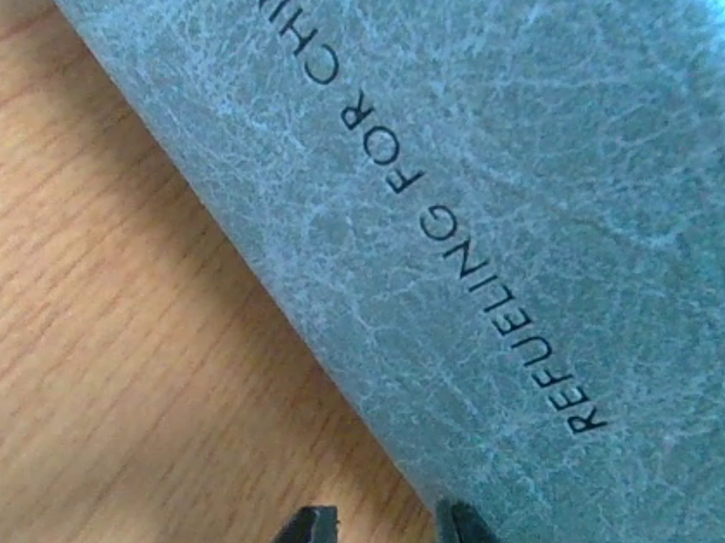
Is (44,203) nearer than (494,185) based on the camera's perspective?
No

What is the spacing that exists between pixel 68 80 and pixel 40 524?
0.067 meters

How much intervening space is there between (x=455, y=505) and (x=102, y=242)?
0.213 feet

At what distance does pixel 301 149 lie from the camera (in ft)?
0.270

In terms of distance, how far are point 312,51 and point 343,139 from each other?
0.033 feet

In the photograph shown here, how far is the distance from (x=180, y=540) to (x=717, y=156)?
84mm

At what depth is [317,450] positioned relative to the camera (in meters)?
0.113

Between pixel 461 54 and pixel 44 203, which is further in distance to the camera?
pixel 44 203

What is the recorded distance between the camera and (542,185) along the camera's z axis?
6.8 cm

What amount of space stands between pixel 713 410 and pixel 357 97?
5.0 centimetres

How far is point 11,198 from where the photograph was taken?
98 mm

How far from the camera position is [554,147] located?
6.6 cm

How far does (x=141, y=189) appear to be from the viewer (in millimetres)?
110

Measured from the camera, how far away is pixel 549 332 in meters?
0.076

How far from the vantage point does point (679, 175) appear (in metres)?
0.061

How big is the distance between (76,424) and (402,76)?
0.211 ft

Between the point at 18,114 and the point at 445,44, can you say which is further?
the point at 18,114

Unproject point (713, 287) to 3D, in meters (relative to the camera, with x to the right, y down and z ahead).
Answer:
(0.034, 0.002, 0.064)

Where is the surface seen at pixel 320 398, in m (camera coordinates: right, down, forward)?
(-0.007, 0.022, 0.116)

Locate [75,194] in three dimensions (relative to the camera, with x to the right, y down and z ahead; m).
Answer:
(-0.044, -0.012, 0.104)

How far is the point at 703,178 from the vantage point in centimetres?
6.0
